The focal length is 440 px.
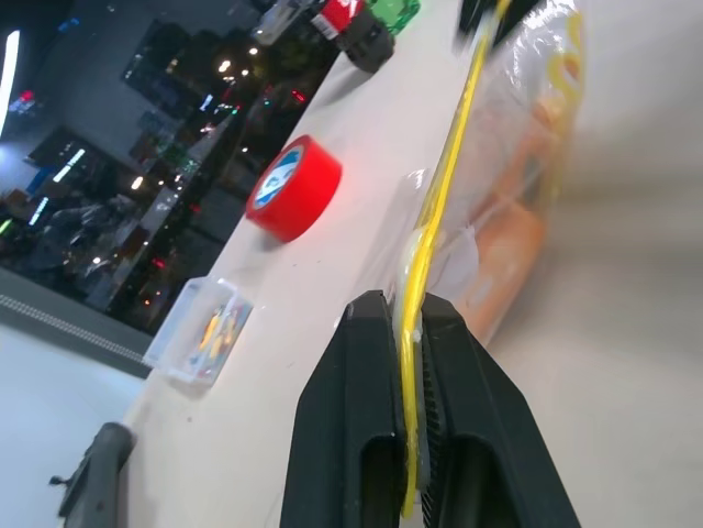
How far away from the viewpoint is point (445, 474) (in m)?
0.06

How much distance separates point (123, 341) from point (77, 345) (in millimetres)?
65

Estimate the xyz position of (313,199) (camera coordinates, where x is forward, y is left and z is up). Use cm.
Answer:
(42.2, 3.7, 6.7)

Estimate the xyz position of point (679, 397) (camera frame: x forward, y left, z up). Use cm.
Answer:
(12.7, -9.7, -3.8)

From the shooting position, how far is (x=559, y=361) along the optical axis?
0.526ft

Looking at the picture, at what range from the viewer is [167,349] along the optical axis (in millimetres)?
454

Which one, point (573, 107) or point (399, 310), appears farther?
point (573, 107)

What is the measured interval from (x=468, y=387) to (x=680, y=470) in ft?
0.32

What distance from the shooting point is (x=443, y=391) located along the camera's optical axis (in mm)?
63

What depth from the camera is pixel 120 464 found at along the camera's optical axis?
1.428 ft

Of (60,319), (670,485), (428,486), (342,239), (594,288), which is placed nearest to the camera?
(428,486)

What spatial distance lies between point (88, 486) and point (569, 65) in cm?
45.4

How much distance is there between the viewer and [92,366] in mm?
683

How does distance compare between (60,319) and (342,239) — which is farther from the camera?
(60,319)

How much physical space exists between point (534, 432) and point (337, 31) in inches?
21.26

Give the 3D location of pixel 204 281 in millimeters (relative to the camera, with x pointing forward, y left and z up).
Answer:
(447, 150, -13)

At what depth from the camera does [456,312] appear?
0.08 meters

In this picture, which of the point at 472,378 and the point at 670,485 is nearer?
the point at 472,378

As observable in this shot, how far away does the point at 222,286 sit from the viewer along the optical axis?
431mm

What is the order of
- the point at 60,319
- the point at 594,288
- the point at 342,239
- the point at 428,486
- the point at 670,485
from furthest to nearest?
1. the point at 60,319
2. the point at 342,239
3. the point at 594,288
4. the point at 670,485
5. the point at 428,486

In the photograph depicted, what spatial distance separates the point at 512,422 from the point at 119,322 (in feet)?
2.50

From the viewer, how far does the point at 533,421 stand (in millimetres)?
62

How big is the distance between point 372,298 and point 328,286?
0.825 feet
